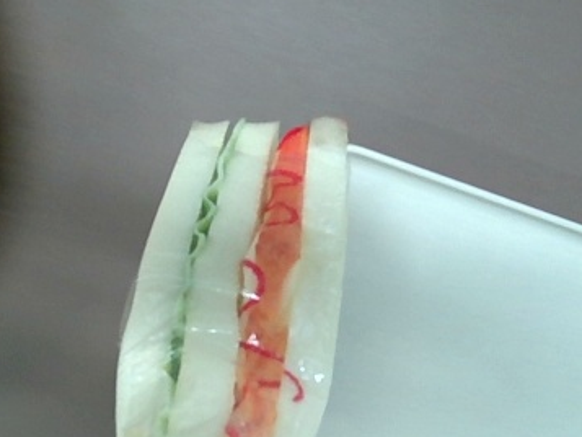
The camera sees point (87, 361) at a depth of 314 mm.
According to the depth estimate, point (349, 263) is 306 mm from the camera.
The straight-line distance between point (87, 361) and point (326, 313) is 207 mm.
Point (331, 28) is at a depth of 291 mm.
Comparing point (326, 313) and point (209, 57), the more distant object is point (209, 57).
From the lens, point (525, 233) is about 304 mm away.
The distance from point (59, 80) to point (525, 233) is 227 mm.
